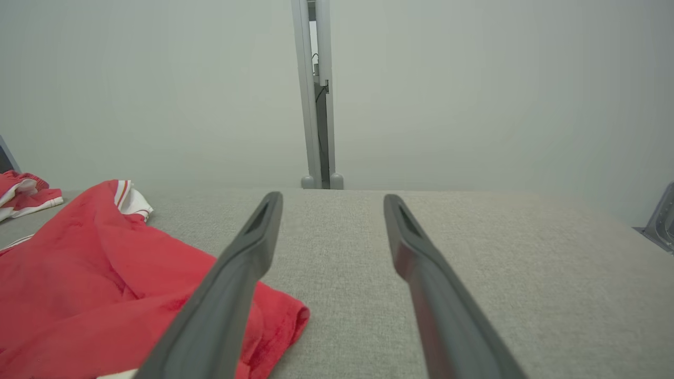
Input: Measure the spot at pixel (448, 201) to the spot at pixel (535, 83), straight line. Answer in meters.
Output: 0.476 m
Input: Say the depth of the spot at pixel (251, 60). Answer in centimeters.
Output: 61.4 cm
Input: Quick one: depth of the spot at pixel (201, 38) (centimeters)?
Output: 59.6 cm
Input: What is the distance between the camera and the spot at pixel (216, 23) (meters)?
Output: 0.580 m
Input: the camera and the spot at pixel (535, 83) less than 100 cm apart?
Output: yes
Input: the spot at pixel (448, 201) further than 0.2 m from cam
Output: yes
